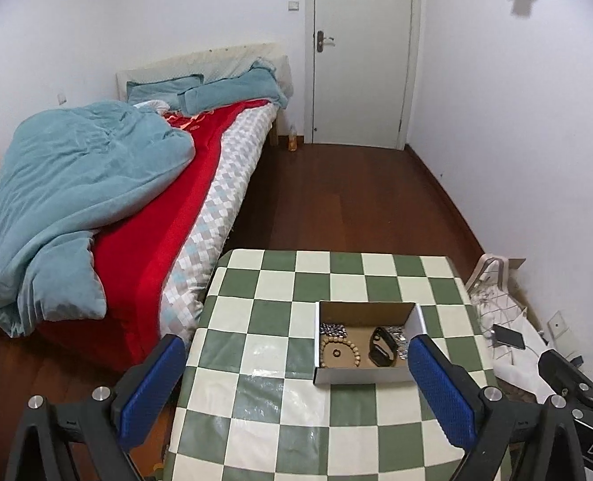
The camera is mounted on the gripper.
camera depth of the closed white door near 364,50	173.7 centimeters.
the point at 399,359 or the bed near 125,204 farther away	The bed near 125,204.
the point at 321,288 depth value	54.1 centimeters.
further back: the point at 209,154 or the point at 158,105	The point at 158,105.
sensor-to-point at 336,87 distance	198.3 centimeters.
foreground pick, the point at 89,193 vs the point at 232,50	The point at 89,193.
distance from the bed near 125,204 to the point at 336,87	197.2 centimeters.
